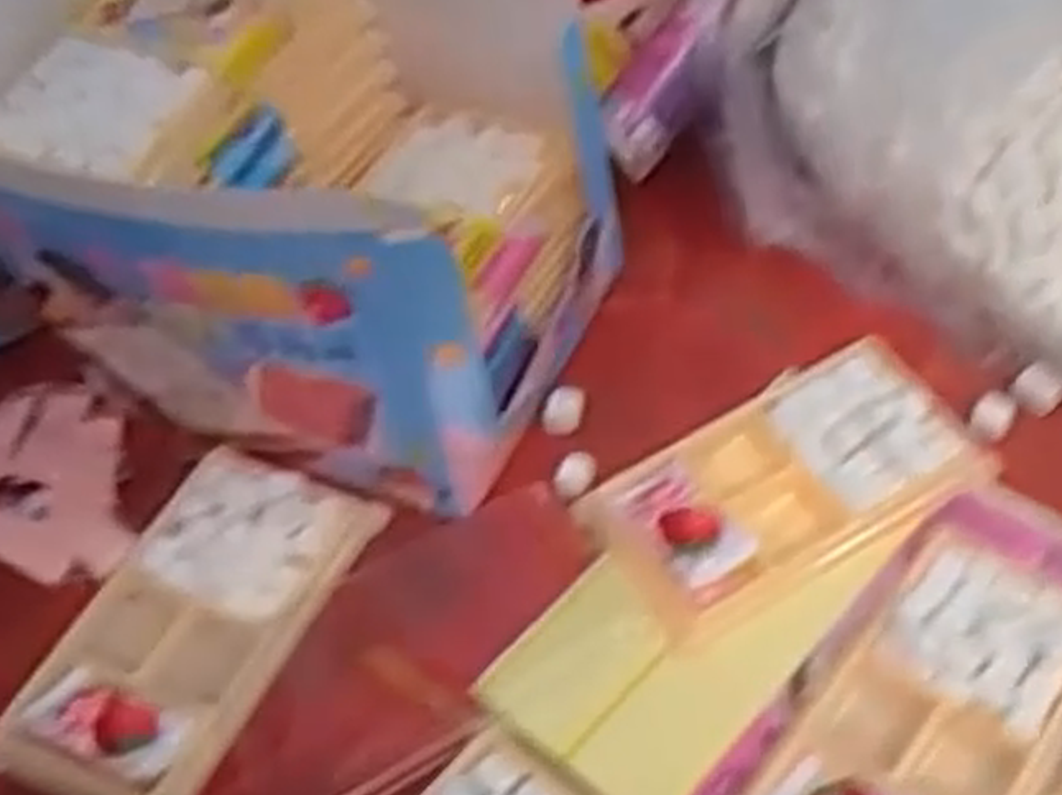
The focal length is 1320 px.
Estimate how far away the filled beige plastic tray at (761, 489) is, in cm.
48.9
